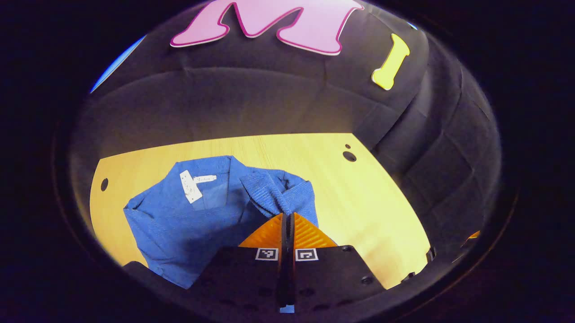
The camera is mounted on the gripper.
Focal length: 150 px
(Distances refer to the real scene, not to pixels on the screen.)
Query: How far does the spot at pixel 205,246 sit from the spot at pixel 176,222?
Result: Approximately 8.3 cm.
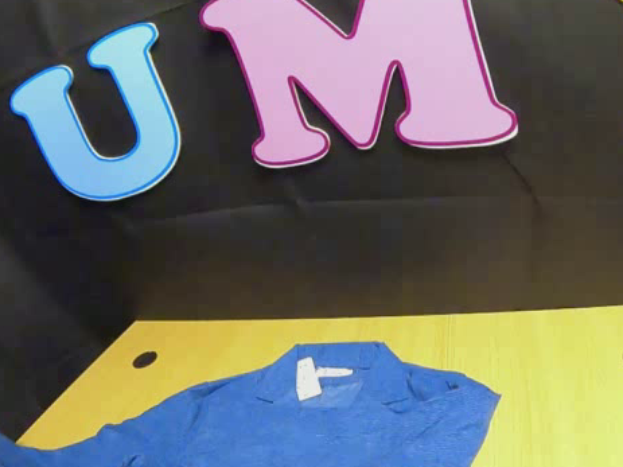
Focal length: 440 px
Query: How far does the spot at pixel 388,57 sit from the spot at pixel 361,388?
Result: Approximately 48.7 cm.
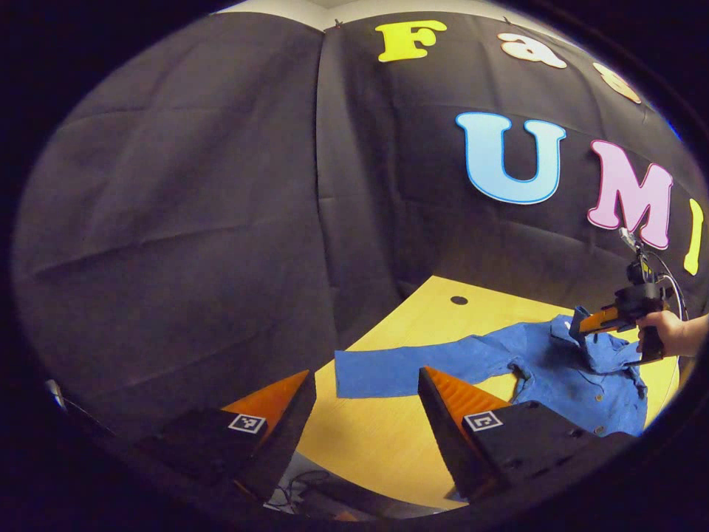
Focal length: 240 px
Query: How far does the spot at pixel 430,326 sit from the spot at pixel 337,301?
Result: Approximately 37.6 cm.
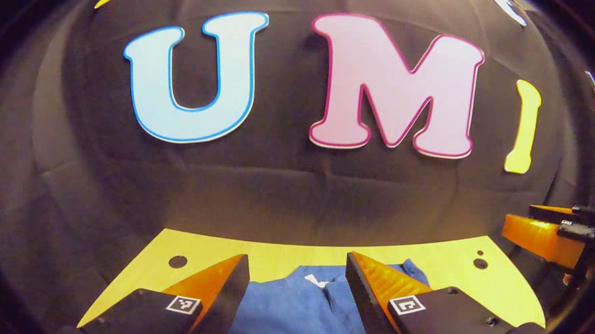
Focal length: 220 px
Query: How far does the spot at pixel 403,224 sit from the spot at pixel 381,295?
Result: Approximately 43.5 cm.
